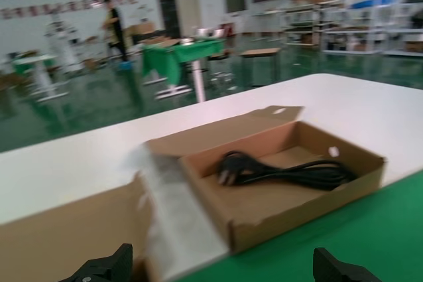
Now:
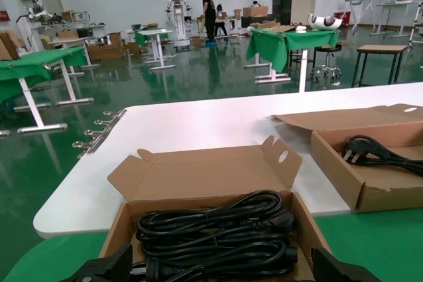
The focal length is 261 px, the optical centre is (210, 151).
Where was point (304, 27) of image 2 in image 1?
[190, 39]
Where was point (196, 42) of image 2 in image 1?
[90, 65]
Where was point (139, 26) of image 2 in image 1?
[15, 54]
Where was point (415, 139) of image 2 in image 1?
[287, 141]
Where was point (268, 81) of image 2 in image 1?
[169, 96]
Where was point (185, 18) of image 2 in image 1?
[72, 41]
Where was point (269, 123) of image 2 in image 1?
[145, 150]
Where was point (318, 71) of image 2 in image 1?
[214, 79]
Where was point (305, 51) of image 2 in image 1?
[196, 62]
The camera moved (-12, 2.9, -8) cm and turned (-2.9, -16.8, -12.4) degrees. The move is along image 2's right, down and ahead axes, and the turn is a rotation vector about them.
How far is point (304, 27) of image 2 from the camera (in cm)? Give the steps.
In image 1: (190, 39)
Lens distortion: small
With the camera's turn undone = (190, 39) rotated by (2.9, 16.8, 12.4) degrees = (295, 25)
Shift in x = 295 - 304 = -9 px, too small to triangulate
Depth by eye: about 285.3 cm
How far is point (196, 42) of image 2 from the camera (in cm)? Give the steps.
In image 1: (90, 65)
Lens distortion: small
With the camera's turn undone = (90, 65) rotated by (2.9, 16.8, 12.4) degrees = (193, 42)
Shift in x = 193 - 196 = -3 px, too small to triangulate
Depth by eye: about 664.5 cm
